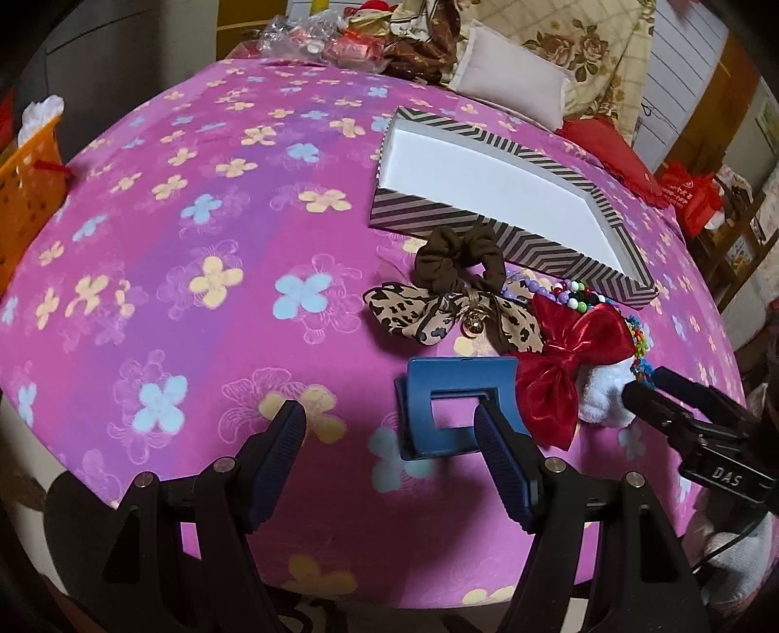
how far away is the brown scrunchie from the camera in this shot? Close to 18.6 cm.
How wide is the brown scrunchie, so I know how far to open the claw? Somewhere near 3.6 cm.
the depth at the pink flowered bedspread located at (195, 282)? Its depth is about 17.0 cm.
